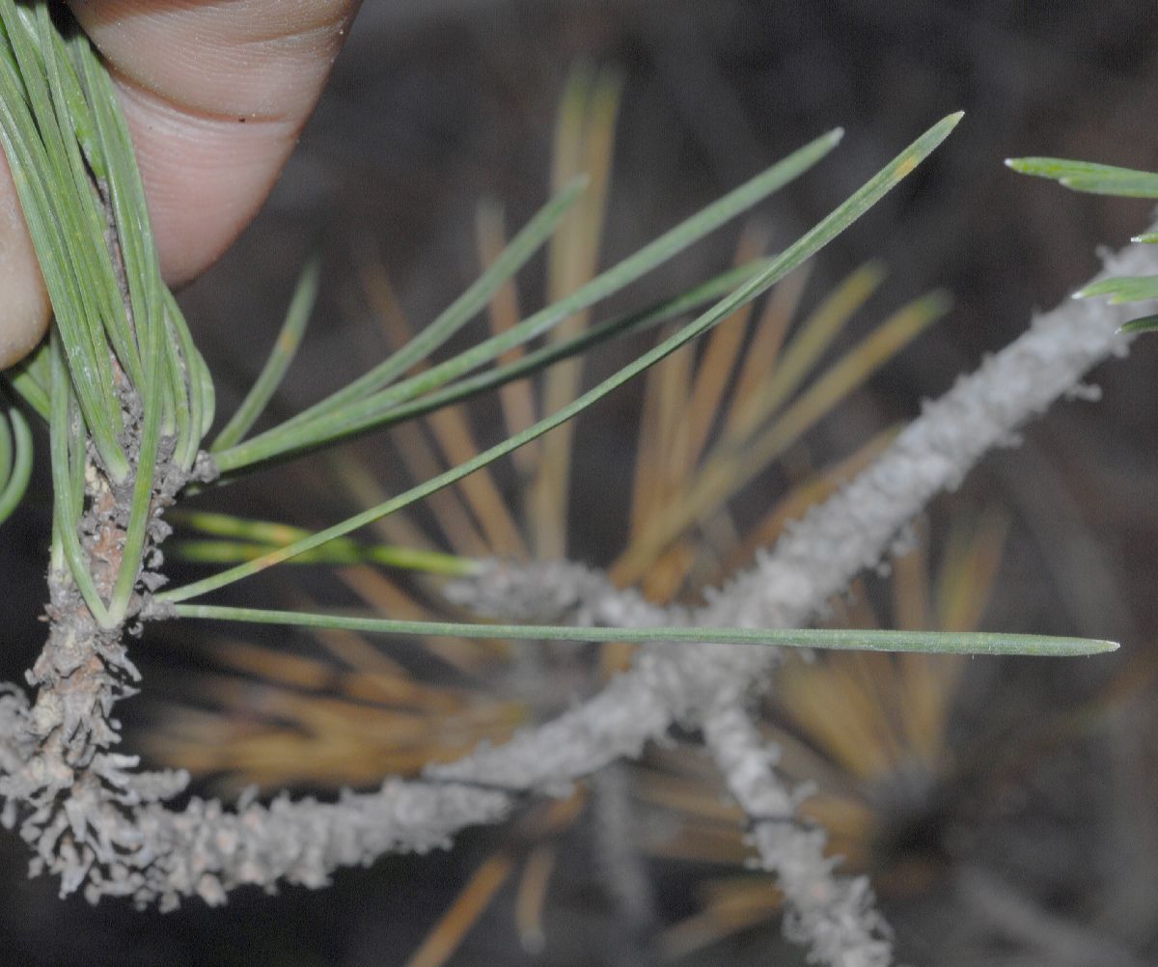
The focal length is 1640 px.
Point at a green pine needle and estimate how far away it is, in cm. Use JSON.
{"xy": [679, 632], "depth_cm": 9.3}
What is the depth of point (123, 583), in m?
0.104
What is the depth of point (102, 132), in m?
0.105
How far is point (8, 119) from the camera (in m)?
0.099
